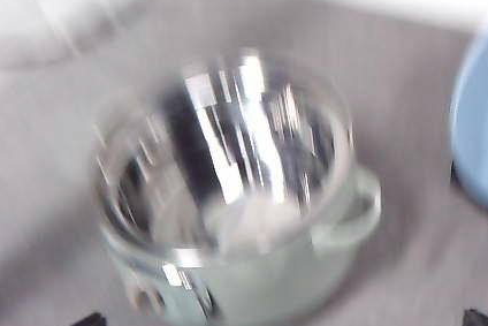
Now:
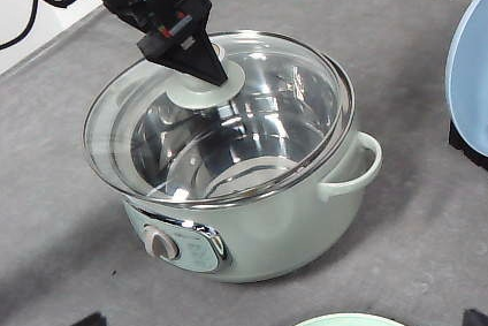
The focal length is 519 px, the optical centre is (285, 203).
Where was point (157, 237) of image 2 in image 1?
[141, 292]
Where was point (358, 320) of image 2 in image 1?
out of view
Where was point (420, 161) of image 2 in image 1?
[420, 202]
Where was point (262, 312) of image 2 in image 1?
out of view
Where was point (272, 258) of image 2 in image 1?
[263, 312]
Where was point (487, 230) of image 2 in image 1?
out of view
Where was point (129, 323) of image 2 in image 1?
out of view
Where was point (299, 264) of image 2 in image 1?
[292, 316]
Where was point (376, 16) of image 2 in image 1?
[375, 43]
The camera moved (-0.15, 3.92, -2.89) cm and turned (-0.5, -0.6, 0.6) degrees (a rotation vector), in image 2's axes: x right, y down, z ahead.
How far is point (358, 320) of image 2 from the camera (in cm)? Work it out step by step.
Match in image 1: out of view, so can't triangulate
Depth: about 46.2 cm
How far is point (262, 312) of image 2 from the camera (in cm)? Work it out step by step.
Match in image 1: out of view, so can't triangulate
Depth: about 50.6 cm
